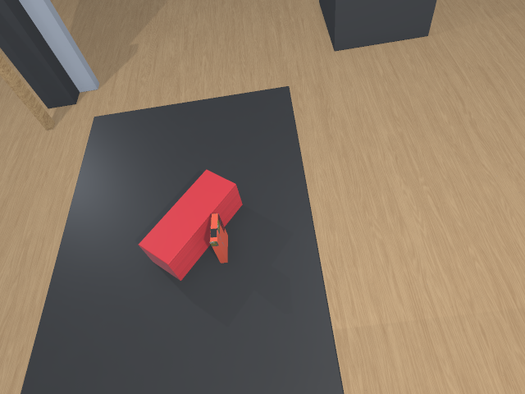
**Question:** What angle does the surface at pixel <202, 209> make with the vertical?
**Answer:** 90 degrees

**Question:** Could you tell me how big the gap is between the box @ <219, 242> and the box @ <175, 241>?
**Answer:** 0.8 cm

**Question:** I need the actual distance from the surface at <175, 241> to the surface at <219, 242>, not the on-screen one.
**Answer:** 7.5 cm

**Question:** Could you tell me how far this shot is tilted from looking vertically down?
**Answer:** 36 degrees

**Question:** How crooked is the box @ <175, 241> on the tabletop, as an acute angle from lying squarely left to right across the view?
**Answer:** 55 degrees

